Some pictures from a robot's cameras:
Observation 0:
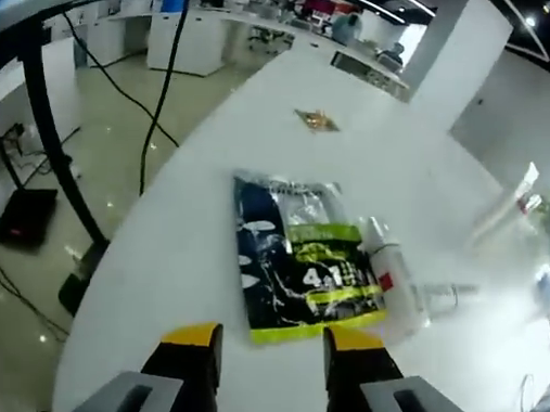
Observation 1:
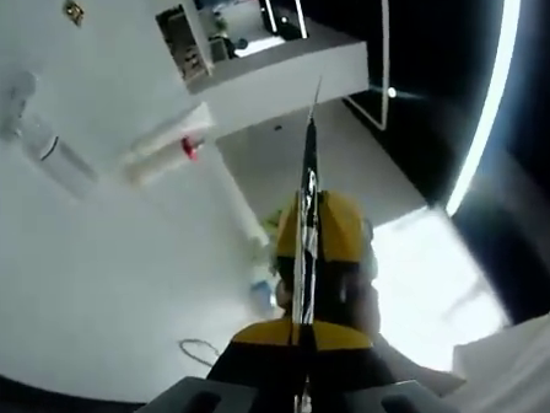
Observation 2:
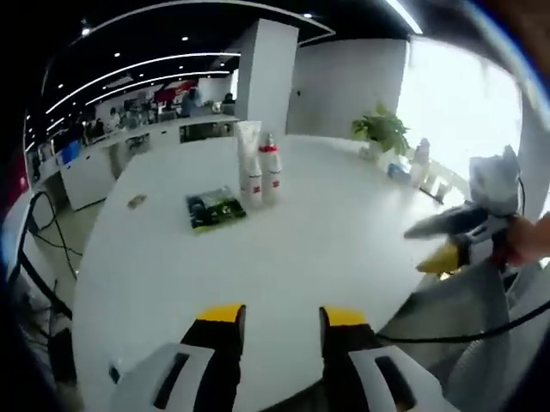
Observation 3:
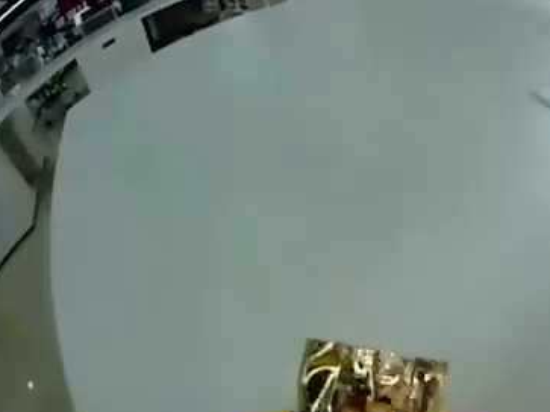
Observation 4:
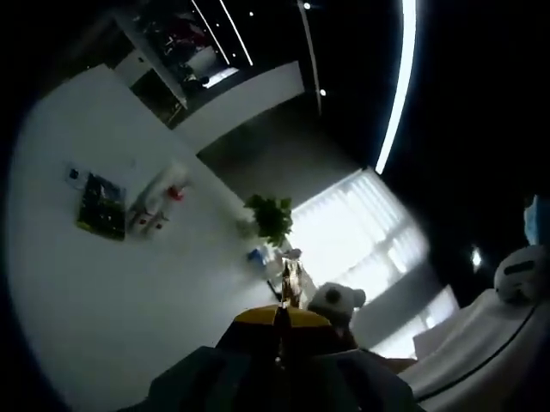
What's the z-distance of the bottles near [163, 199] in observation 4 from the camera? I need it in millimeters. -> Roughly 336 millimeters
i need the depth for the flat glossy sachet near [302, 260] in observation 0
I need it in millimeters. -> Roughly 176 millimeters
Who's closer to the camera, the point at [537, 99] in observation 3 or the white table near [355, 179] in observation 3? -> The white table near [355, 179] in observation 3
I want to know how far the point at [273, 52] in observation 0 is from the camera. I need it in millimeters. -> Roughly 3536 millimeters
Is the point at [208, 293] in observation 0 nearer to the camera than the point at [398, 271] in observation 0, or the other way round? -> The point at [208, 293] in observation 0
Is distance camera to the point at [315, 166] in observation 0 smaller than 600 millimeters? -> Yes
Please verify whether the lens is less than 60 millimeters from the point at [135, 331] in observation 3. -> No
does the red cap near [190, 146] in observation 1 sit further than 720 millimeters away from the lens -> No
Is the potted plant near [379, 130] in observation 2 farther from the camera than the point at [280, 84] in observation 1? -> No
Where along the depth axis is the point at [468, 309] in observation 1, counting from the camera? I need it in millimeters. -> Roughly 1873 millimeters
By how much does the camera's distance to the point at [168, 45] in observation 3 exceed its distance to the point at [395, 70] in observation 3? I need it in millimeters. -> Roughly 259 millimeters
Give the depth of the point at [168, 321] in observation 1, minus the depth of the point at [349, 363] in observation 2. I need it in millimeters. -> 325 millimeters
